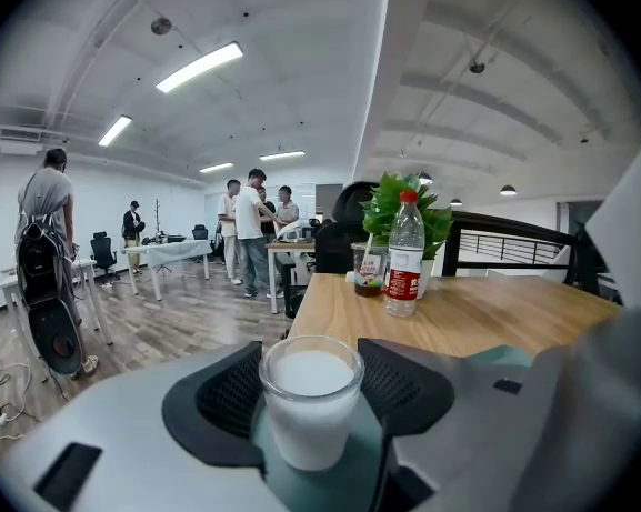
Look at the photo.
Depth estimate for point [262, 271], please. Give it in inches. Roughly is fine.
Approximately 78 inches
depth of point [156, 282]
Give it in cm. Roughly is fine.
Approximately 170 centimetres
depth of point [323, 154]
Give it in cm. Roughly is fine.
Approximately 480 centimetres
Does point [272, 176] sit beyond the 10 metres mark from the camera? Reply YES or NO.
NO
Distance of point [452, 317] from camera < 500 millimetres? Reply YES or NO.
YES
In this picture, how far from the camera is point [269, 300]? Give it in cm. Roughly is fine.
Approximately 207 centimetres
